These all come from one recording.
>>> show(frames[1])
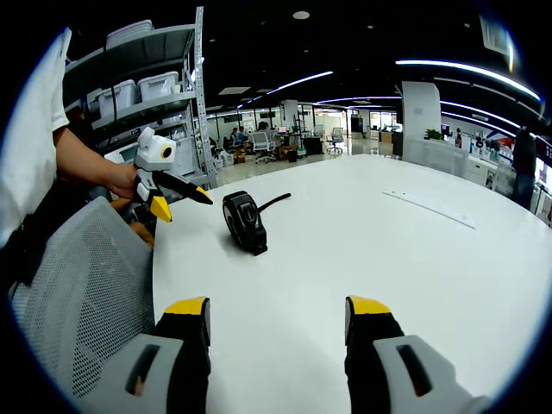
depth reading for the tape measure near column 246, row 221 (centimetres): 26.9
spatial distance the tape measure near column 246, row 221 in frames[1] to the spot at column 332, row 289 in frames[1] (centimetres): 15.5
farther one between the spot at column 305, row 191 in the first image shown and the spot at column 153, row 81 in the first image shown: spot at column 153, row 81 in the first image shown
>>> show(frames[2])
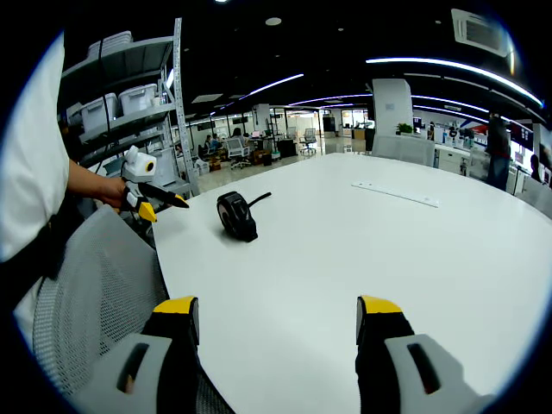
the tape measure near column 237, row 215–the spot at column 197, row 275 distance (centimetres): 13.2
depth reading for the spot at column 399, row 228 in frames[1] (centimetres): 29.6
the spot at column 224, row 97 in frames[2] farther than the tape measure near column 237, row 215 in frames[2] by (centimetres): 441.7
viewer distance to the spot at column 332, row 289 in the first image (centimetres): 20.4
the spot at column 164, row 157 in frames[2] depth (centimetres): 105.3
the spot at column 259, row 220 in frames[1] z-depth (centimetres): 28.4
